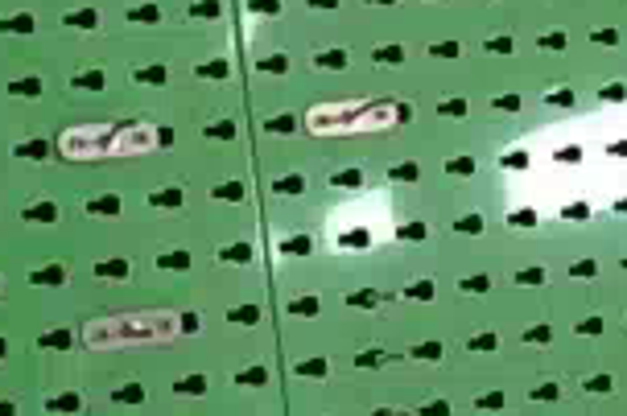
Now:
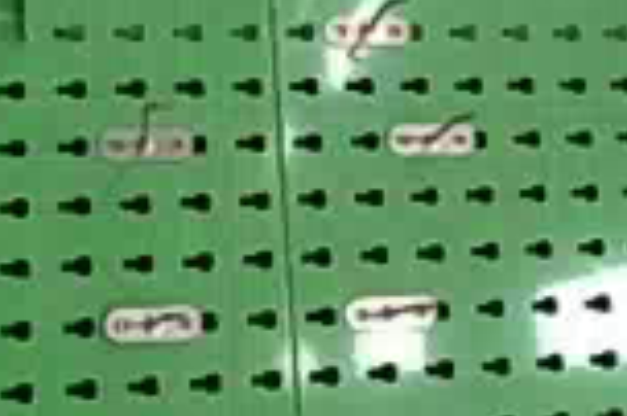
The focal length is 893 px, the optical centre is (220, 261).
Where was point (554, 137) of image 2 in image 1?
out of view
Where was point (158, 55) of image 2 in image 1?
out of view
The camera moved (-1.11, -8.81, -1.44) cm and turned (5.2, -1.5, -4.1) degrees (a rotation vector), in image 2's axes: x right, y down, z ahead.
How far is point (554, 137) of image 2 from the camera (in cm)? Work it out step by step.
Match in image 1: out of view, so can't triangulate
Depth ≈ 80.0 cm
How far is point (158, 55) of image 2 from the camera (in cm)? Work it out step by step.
Match in image 1: out of view, so can't triangulate
Depth ≈ 76.1 cm
